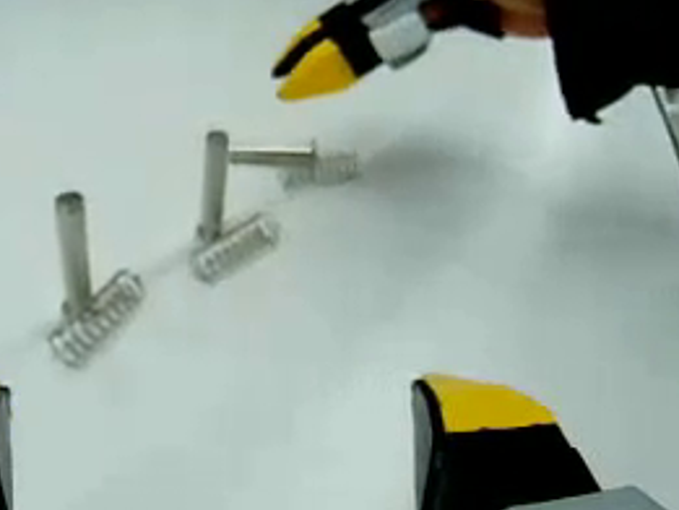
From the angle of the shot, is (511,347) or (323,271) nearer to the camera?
(511,347)

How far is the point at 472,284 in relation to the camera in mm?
288

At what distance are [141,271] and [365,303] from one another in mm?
108

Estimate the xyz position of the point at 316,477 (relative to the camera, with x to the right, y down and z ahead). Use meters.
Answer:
(-0.004, 0.078, 0.182)

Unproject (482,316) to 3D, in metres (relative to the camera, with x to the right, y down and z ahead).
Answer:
(0.072, 0.032, 0.269)

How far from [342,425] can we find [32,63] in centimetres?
48.3

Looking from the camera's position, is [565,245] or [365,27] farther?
[565,245]

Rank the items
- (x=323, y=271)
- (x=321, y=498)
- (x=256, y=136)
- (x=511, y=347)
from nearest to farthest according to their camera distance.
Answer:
(x=321, y=498), (x=511, y=347), (x=323, y=271), (x=256, y=136)

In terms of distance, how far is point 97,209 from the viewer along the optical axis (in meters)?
0.287

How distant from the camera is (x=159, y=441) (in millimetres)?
181

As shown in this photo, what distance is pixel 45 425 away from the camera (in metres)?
0.172

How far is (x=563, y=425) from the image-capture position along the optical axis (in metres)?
0.216

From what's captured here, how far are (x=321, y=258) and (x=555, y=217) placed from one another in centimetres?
17.9

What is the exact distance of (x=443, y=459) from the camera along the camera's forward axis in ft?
0.290

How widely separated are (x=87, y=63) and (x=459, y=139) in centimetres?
37.4

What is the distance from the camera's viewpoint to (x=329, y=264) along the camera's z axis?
0.285 meters

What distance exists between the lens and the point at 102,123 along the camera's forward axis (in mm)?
381

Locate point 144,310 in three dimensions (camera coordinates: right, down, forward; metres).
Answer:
(-0.084, 0.027, 0.232)

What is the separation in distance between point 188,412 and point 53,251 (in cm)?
12.0

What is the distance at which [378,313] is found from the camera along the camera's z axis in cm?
26.0

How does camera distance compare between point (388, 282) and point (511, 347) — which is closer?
point (511, 347)

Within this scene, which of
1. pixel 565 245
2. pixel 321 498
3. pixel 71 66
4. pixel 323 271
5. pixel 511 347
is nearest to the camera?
pixel 321 498

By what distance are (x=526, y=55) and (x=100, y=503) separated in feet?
2.718
